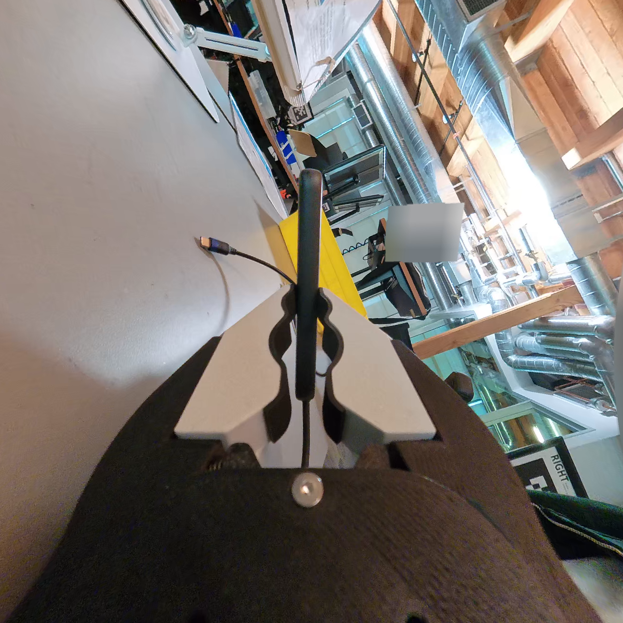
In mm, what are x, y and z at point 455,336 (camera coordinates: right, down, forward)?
(1584, 273, 2870)

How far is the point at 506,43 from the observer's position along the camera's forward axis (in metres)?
2.590

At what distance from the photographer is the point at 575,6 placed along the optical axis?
2.262m

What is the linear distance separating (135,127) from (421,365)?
0.784 feet

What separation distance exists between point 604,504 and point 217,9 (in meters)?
4.922

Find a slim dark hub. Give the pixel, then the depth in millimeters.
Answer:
[307, 270], 127 millimeters

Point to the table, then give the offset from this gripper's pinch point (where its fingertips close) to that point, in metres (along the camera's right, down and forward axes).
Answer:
(101, 202), offset (-0.103, -0.039, -0.025)

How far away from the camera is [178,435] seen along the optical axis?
0.208ft

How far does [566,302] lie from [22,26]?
3.726 meters

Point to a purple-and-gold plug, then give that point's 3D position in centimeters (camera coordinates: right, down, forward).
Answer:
[215,244], at (-7.8, -5.4, 21.3)

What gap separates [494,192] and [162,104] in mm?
5092

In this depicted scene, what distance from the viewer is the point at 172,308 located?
5.72 inches

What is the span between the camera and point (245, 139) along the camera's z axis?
61.4 centimetres

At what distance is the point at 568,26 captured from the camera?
2370 millimetres

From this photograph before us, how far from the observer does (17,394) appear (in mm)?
72

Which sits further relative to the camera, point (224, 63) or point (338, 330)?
point (224, 63)

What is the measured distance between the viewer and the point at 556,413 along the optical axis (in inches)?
118.66

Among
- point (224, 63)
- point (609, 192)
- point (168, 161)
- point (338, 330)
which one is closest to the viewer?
point (338, 330)

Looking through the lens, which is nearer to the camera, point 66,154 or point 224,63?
point 66,154

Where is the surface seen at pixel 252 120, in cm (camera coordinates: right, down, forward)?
(-52.0, -167.7, 229.6)
